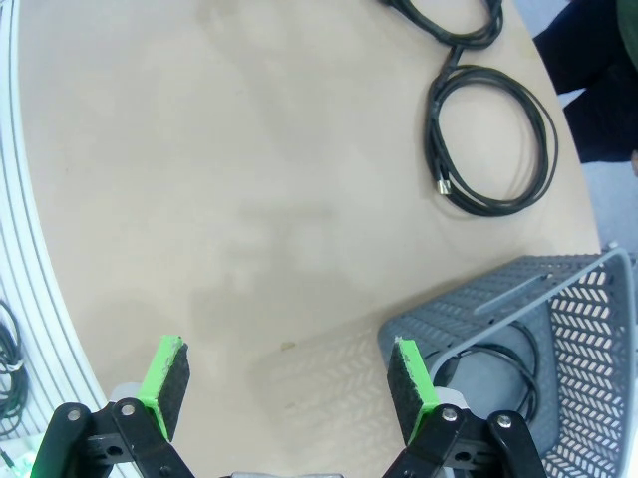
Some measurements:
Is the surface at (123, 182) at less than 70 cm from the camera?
yes
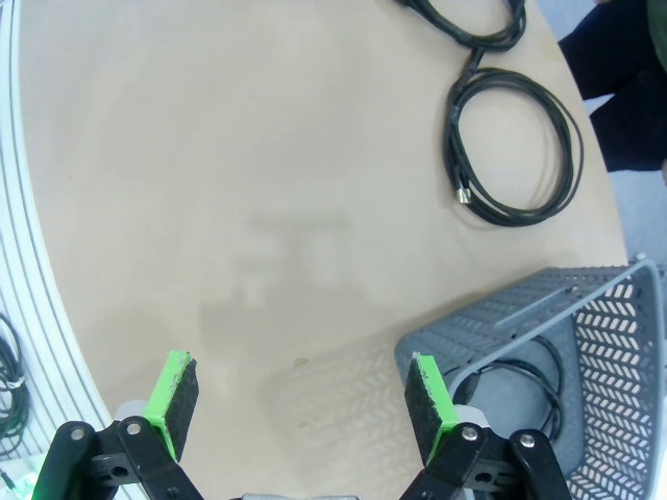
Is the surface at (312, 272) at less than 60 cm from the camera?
yes
